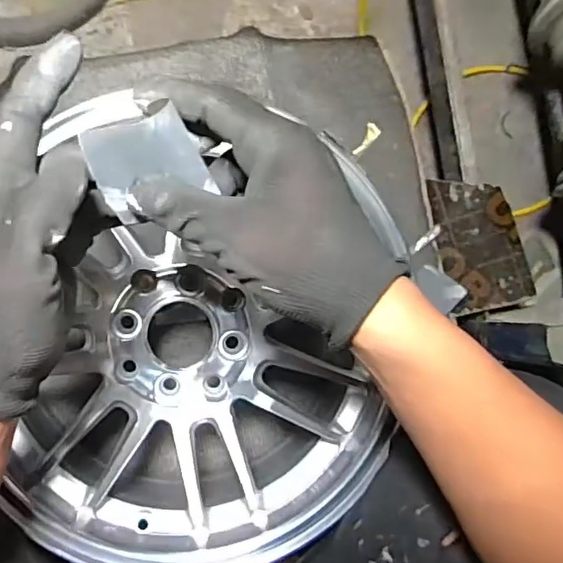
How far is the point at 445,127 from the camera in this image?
2.502 feet

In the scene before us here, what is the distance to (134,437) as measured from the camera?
1.522 feet

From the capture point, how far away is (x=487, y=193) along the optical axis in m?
0.727

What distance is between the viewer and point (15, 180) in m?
0.237

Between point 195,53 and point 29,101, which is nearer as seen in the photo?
point 29,101

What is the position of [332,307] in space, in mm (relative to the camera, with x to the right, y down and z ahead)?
(22, 12, 254)

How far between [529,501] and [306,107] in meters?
0.516

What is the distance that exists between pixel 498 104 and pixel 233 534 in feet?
2.573

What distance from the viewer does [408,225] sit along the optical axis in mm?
697

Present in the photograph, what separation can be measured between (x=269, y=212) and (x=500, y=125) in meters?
0.815

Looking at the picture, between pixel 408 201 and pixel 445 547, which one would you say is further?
pixel 408 201

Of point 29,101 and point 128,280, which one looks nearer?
point 29,101

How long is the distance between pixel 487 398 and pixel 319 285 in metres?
0.104

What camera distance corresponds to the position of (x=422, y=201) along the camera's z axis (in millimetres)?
699

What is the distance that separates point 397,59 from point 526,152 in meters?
0.257

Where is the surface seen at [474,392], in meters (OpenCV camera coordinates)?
(0.090, 0.054, 0.278)

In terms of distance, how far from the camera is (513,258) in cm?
72.5

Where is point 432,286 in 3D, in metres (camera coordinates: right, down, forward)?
(0.177, 0.007, 0.695)

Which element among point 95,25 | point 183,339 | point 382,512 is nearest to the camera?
point 382,512

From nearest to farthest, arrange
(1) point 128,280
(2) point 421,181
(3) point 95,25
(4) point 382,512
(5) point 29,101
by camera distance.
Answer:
1. (5) point 29,101
2. (4) point 382,512
3. (1) point 128,280
4. (2) point 421,181
5. (3) point 95,25

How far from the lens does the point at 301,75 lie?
2.282ft

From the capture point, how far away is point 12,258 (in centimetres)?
21.3

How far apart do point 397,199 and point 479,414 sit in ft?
1.455
